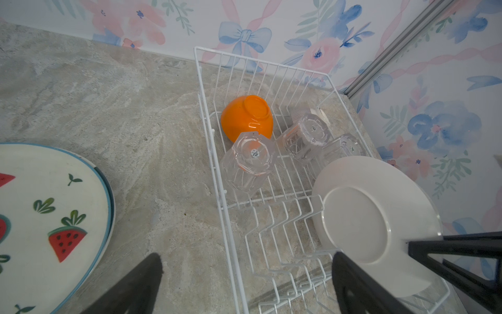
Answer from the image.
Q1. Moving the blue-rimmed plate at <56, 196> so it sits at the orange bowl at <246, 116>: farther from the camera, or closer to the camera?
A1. farther

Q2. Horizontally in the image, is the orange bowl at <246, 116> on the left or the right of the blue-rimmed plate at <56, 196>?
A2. right

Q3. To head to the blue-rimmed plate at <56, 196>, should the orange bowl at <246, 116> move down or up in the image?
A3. down

